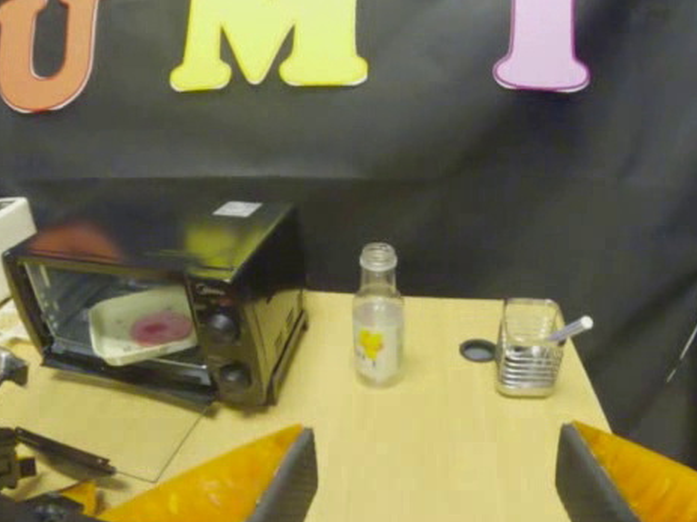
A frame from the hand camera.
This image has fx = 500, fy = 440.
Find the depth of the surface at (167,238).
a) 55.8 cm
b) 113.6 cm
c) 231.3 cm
a)

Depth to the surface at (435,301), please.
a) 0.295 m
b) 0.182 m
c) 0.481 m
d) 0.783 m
d)

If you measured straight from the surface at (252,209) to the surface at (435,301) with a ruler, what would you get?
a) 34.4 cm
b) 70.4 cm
a)

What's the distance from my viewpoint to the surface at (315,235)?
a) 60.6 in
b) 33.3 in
b)

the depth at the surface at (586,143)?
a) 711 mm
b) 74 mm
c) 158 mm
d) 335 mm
a)

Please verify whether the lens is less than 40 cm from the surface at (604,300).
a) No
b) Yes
a)

